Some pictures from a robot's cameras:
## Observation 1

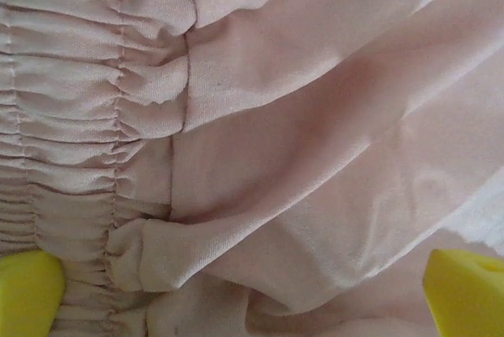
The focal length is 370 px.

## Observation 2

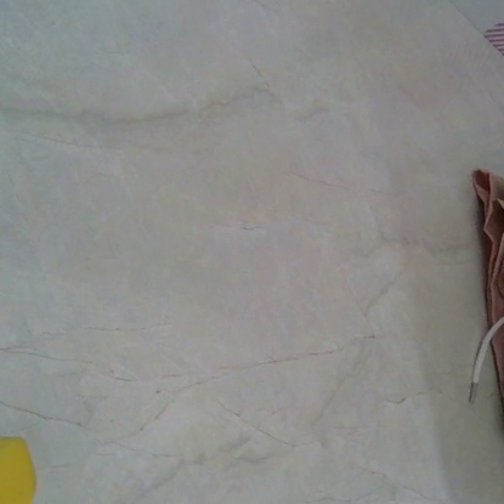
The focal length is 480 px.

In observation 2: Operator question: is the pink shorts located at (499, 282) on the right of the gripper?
Yes
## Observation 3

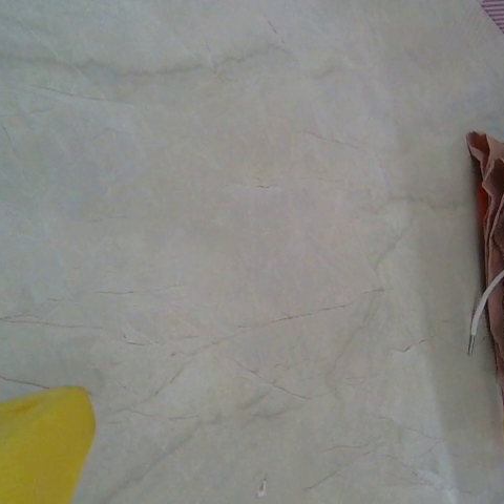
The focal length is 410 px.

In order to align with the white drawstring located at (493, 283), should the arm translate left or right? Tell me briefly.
Confirmed: right.
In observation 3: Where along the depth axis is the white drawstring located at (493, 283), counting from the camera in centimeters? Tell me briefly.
About 41.2 cm from the camera.
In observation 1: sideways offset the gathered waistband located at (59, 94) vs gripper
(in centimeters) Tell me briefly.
Around 3.7 cm to the left.
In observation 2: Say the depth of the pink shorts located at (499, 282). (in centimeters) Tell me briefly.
Somewhere near 45.3 cm.
